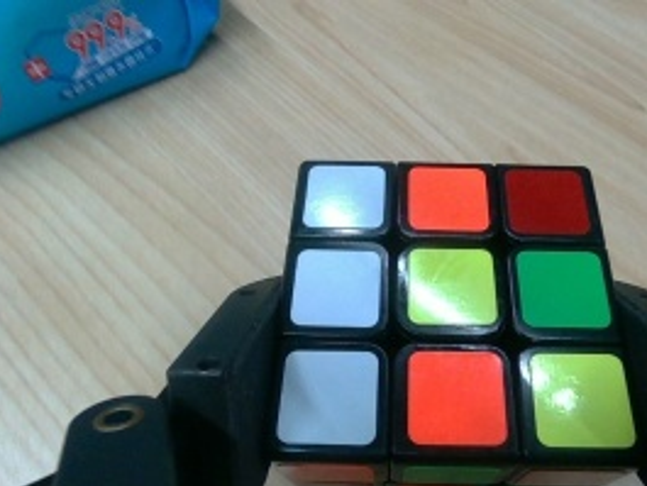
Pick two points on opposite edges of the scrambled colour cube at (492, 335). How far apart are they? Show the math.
Physical size ≈ 4.8 cm
Opposite edges: (284, 335), (621, 335)
Size in the image = 621 − 284 = 337 px
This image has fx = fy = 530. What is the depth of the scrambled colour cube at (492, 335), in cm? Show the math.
Distance from the camera = focal length × physical size ÷ size in the image = 530 × 4.8 ÷ 337 = 7.5 cm
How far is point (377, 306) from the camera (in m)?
0.076
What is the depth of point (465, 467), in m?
0.069
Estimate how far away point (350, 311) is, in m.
0.076
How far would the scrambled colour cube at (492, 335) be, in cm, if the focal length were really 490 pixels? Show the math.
Distance from the camera = focal length × physical size ÷ size in the image = 490 × 4.8 ÷ 337 = 7.0 cm
